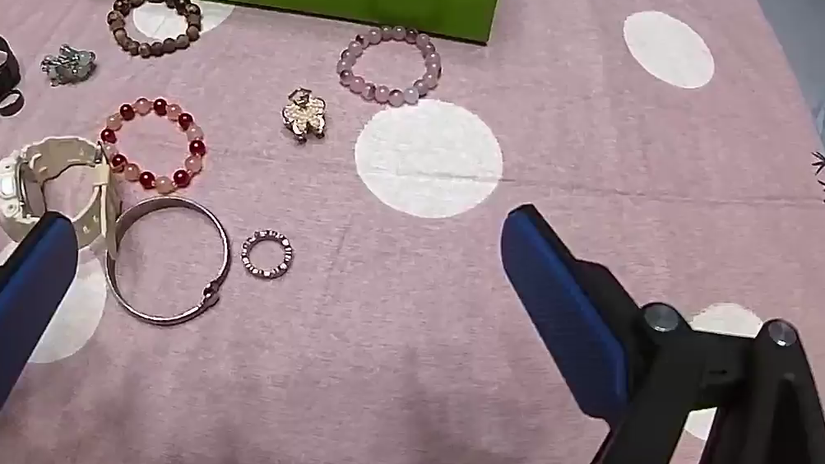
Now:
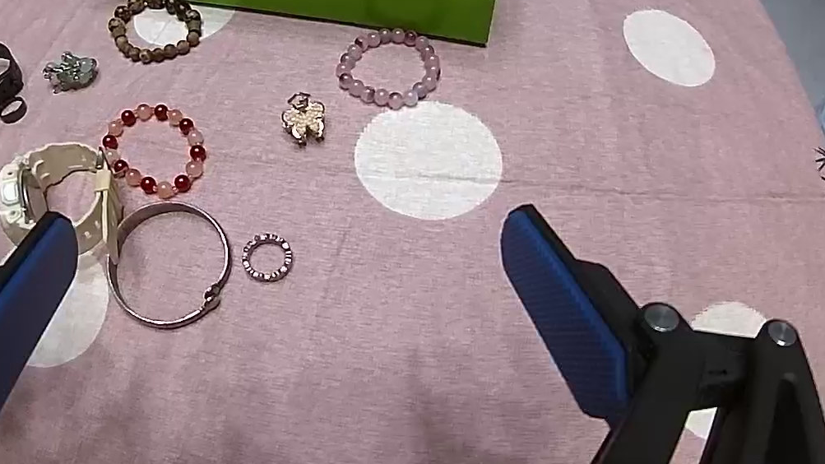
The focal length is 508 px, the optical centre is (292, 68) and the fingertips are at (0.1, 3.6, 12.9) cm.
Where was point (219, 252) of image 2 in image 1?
[218, 248]
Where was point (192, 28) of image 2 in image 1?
[192, 22]
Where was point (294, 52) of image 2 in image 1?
[295, 48]
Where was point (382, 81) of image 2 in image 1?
[382, 78]
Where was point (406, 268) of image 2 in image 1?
[407, 266]
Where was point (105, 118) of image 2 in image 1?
[104, 111]
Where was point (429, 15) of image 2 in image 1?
[431, 12]
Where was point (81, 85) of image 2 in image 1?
[79, 78]
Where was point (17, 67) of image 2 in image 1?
[15, 59]
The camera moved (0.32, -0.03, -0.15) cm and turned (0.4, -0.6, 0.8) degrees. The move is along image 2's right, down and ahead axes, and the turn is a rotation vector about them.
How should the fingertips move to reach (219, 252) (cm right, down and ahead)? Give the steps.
Same point in image 1: (218, 248)
Lens distortion: small
With the camera's turn undone = (218, 248) rotated by (-0.4, 0.6, -0.8) degrees = (226, 253)
Shift in x = 226 - 219 = 7 px, too small to triangulate
Depth ≈ 21.7 cm
Right of the camera ≈ -3.3 cm
Down from the camera ≈ 8.3 cm
From the fingertips = (right, down, depth) - fingertips = (-3.3, 8.3, 21.7) - (0.1, 3.6, 12.9) = (-3.4, 4.7, 8.8) cm
Would the fingertips close on that exact spot? no
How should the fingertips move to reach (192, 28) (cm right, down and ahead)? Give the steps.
Same point in image 1: (192, 22)
Lens distortion: small
With the camera's turn undone = (192, 22) rotated by (-0.4, 0.6, -0.8) degrees = (197, 27)
Shift in x = 197 - 192 = 5 px, too small to triangulate
Depth ≈ 31.6 cm
Right of the camera = (x - centre x) · depth / focal length = (192 - 292) · 31.6 / 508 = -6.2 cm
Down from the camera = (y - centre y) · depth / focal length = (28 - 68) · 31.6 / 508 = -2.5 cm
From the fingertips = (right, down, depth) - fingertips = (-6.2, -2.5, 31.6) - (0.1, 3.6, 12.9) = (-6.3, -6.1, 18.7) cm
Would the fingertips close on that exact spot? no
